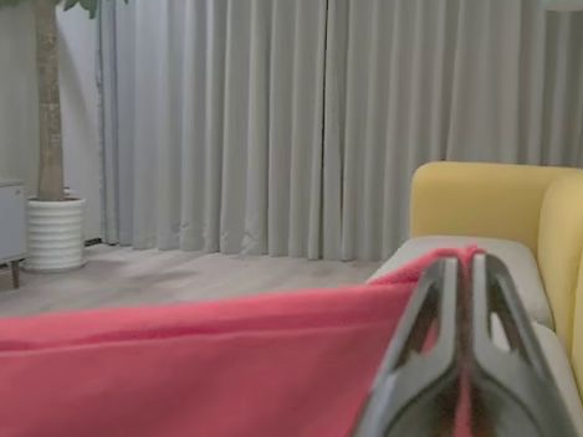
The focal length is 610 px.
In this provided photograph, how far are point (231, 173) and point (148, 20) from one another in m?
1.017

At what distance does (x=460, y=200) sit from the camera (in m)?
2.660

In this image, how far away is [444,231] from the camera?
2655 mm

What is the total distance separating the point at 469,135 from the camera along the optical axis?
344.2 centimetres

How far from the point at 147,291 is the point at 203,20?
5.626 feet

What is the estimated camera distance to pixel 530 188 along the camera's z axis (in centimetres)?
250.9

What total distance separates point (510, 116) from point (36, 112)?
252.8 centimetres

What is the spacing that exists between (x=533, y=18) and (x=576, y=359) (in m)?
2.571

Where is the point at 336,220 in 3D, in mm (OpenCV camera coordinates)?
(270, 11, 3747)

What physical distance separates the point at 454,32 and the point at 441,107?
0.426 m

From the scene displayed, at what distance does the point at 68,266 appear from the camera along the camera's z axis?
349.1cm

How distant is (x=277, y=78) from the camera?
12.348 feet

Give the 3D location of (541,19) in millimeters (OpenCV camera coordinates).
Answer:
(1377, -1135, 3244)

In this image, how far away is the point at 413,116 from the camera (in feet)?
11.591

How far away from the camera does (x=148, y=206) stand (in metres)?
4.096

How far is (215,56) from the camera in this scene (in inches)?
152.25

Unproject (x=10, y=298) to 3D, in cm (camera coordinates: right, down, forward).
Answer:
(-114.5, 34.0, 295.4)

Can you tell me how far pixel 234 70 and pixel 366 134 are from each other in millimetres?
866
